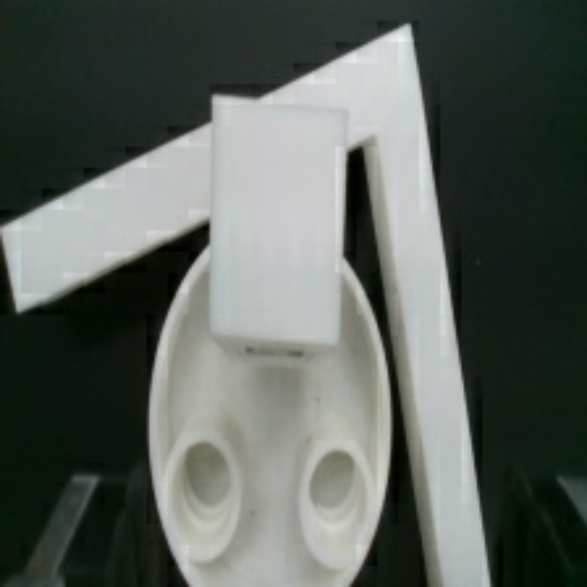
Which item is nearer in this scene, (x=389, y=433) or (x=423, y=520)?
(x=389, y=433)

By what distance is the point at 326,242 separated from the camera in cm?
10.8

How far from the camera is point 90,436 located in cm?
19.8

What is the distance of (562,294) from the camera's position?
0.20 m

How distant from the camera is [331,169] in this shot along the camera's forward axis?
0.351ft

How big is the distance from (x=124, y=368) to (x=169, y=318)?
0.04 metres

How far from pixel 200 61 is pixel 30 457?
0.435 feet

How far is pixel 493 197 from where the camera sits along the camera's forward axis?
19.9 centimetres

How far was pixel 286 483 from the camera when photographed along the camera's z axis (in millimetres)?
195

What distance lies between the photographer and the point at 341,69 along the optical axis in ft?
0.54

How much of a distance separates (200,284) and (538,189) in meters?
0.16

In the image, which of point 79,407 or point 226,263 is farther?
point 79,407

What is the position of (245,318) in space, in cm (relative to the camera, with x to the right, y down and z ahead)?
(-1.4, 0.4, 10.8)

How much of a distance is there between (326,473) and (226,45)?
0.12 meters

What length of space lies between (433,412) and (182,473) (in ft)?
0.36

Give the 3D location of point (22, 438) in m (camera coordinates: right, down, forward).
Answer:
(-0.130, 0.040, 0.196)

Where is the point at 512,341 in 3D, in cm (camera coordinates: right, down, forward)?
(10.5, 1.5, 20.3)

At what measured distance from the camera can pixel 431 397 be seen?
6.81 inches

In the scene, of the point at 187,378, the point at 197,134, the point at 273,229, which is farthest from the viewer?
the point at 187,378

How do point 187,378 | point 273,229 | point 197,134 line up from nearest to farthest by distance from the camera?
point 273,229, point 197,134, point 187,378

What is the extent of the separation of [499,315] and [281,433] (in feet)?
0.36

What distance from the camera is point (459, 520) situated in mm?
175

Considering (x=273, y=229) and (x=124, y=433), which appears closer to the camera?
(x=273, y=229)
